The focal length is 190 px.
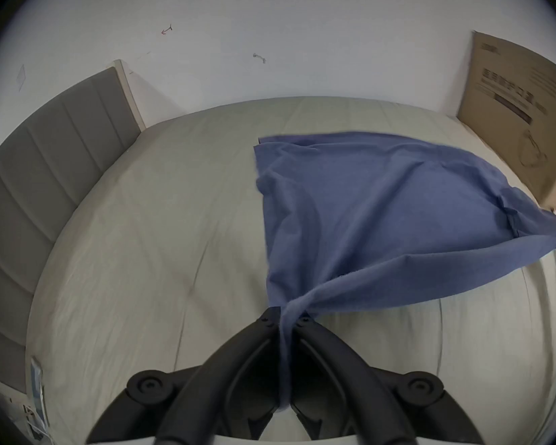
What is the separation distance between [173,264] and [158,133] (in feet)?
1.97

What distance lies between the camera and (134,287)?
194 mm

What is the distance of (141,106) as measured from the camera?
62.6 cm

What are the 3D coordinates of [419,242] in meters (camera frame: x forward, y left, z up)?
(0.174, -0.156, -0.022)

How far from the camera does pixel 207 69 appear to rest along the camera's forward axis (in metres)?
0.55

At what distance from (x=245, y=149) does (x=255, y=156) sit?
0.149 ft

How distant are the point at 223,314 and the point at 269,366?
0.368ft

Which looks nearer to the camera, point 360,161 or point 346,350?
point 346,350

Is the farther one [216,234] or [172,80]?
[172,80]

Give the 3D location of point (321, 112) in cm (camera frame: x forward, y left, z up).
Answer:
(47.8, -12.0, 31.4)

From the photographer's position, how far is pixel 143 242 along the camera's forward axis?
239 millimetres

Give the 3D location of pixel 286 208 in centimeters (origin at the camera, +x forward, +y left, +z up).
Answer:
(22.2, -1.0, 1.6)

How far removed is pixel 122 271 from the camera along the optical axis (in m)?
0.21

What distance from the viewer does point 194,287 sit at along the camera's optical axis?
0.19m

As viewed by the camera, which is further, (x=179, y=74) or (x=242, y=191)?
(x=179, y=74)

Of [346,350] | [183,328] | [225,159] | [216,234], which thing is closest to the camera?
[346,350]

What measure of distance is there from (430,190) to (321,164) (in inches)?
6.93

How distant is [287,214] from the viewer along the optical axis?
218 millimetres

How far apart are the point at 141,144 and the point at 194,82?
319mm

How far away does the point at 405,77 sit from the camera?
19.83 inches

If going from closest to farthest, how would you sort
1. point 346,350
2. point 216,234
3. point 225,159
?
point 346,350, point 216,234, point 225,159

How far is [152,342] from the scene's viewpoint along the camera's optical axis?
150 millimetres

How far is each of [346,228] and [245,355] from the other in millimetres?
167
